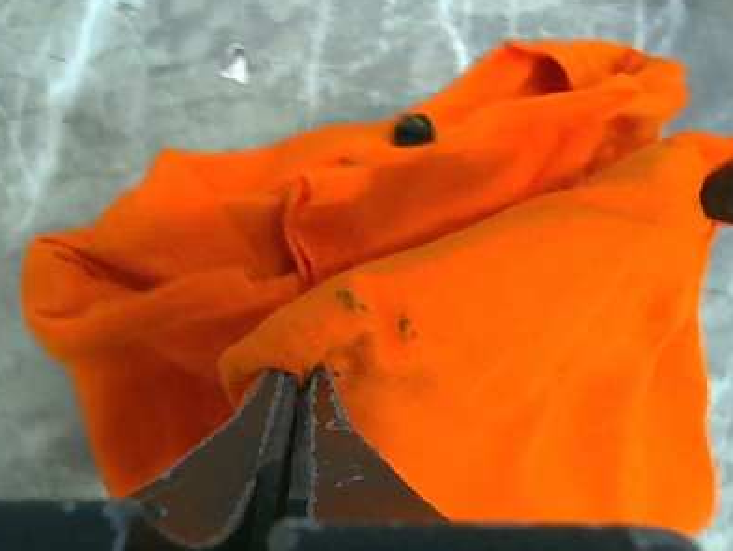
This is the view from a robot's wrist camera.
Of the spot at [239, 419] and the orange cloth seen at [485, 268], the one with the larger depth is the orange cloth seen at [485, 268].
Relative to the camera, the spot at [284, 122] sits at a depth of 229mm.
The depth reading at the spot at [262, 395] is 121mm.
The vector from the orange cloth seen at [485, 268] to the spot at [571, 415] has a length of 66mm.
